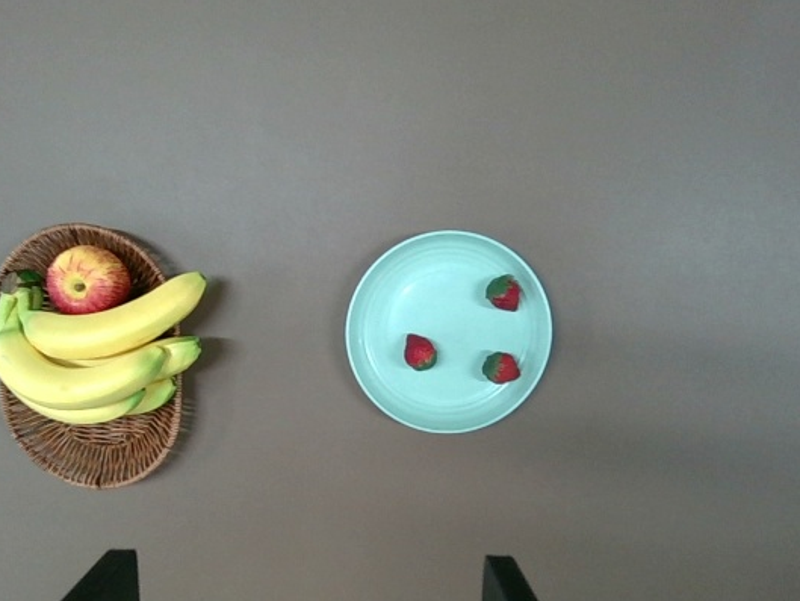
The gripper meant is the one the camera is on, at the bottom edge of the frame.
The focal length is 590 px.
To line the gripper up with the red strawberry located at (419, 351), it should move 3.1 in to the right and 1.6 in up.
